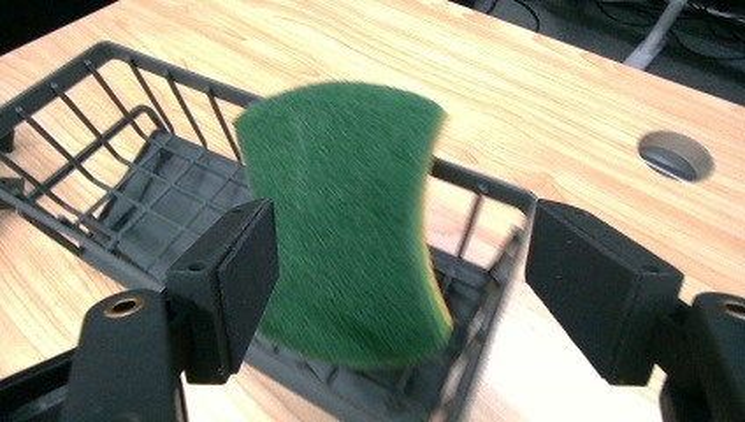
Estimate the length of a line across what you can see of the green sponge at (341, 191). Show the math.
True size ≈ 9.7 cm
Edges: (338, 83), (348, 365)
Apparent size = √((348 - 338)² + (365 - 83)²) = 282 px
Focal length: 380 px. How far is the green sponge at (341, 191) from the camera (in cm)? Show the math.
Distance = focal length · true size / apparent size = 380 · 9.7 / 282 = 13.1 cm
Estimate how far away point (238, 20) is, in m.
0.396
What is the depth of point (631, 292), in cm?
6.6
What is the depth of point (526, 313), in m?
0.215
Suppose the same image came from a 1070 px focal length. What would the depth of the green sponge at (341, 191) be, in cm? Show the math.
Distance = focal length · true size / apparent size = 1070 · 9.7 / 282 = 36.8 cm
